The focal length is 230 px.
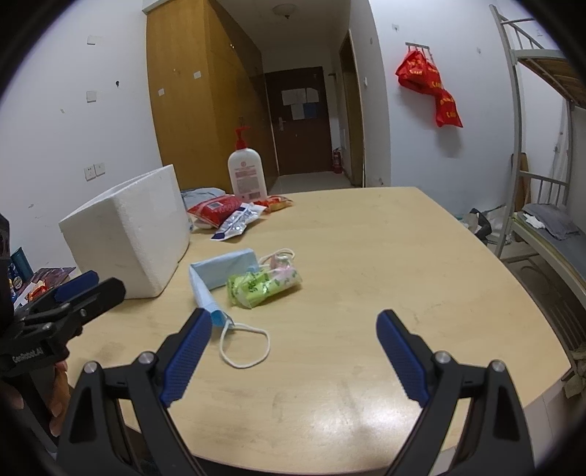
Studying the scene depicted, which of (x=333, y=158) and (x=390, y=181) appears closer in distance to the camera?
(x=390, y=181)

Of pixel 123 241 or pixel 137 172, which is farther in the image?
pixel 137 172

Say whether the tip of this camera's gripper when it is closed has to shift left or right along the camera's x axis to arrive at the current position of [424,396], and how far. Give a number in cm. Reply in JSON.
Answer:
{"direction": "right", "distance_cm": 4.4}

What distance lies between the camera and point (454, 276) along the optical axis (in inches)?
9.36

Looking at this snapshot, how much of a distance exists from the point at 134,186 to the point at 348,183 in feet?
10.769

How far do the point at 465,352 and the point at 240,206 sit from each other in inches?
18.88

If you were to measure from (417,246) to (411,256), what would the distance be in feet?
0.103

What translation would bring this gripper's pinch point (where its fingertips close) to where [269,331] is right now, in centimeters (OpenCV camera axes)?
(-2.6, 4.7, 8.8)

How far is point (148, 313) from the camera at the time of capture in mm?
255

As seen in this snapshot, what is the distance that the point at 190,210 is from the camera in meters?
0.451

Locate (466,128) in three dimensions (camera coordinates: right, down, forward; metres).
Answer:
(1.361, -0.954, 1.173)

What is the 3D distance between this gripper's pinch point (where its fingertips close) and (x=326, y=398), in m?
0.087

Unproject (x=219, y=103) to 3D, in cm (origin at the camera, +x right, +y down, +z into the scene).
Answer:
(-61.0, -120.8, 149.9)

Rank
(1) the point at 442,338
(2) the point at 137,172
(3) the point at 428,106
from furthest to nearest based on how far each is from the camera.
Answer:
(2) the point at 137,172, (3) the point at 428,106, (1) the point at 442,338

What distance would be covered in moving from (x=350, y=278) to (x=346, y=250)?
0.064m

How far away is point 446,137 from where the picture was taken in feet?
4.112

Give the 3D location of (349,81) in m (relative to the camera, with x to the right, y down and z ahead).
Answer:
(0.714, -2.132, 2.205)

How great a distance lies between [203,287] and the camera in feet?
0.742

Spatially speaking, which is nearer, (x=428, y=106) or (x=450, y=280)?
(x=450, y=280)

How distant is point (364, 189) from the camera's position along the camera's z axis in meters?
0.563

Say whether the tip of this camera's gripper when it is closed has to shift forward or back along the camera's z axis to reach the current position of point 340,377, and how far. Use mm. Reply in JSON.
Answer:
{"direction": "forward", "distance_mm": 33}

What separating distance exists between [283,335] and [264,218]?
1.004 feet

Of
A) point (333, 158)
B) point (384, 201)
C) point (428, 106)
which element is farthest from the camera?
point (333, 158)

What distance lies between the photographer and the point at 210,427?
129 millimetres

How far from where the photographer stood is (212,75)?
130.0 centimetres

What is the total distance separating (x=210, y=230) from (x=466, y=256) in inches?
19.20

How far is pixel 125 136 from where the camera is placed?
113.1 cm
